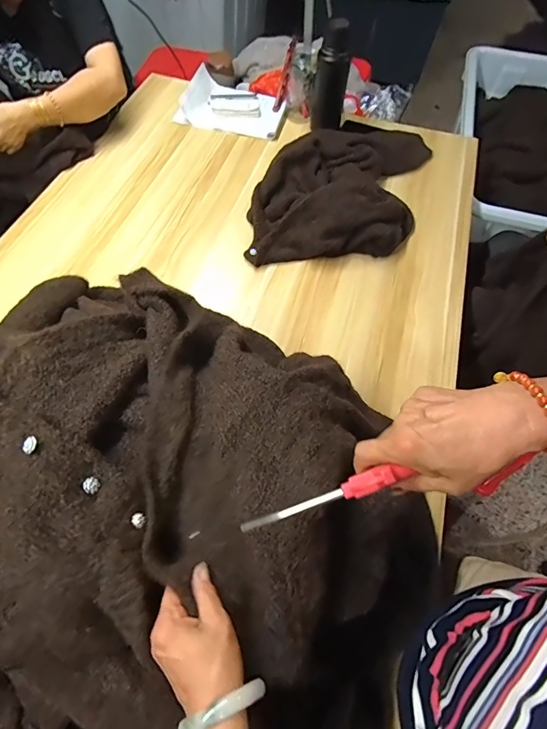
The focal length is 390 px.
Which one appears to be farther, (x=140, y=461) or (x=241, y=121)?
(x=241, y=121)

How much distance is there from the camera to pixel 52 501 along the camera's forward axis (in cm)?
35.1

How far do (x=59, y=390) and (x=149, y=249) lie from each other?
0.56 meters

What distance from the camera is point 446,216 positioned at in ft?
3.03

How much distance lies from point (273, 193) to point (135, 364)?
60.7 centimetres

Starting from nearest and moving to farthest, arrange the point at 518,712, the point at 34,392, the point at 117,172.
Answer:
the point at 518,712 → the point at 34,392 → the point at 117,172

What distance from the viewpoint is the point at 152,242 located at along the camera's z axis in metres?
0.88

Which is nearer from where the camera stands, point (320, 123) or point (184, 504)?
point (184, 504)

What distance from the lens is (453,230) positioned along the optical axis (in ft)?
2.98

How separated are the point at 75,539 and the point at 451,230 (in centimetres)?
93.8

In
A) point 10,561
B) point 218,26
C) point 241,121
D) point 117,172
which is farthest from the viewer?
point 218,26

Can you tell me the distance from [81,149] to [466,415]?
1085mm

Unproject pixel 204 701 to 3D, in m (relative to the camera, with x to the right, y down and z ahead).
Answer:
(-0.052, 0.254, 0.295)

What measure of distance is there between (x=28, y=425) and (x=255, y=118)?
1059 millimetres

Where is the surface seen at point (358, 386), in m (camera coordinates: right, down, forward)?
(0.159, 0.040, 0.734)

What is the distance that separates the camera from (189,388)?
17.76 inches

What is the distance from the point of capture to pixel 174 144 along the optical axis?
1.04 meters

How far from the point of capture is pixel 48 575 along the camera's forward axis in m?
0.33

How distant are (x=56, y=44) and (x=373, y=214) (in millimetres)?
907

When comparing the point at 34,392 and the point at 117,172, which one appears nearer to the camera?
the point at 34,392

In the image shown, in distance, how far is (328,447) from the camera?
40.7 cm

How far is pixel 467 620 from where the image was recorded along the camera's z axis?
383 millimetres

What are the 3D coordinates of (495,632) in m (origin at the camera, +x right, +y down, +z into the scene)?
(0.178, 0.215, 0.314)
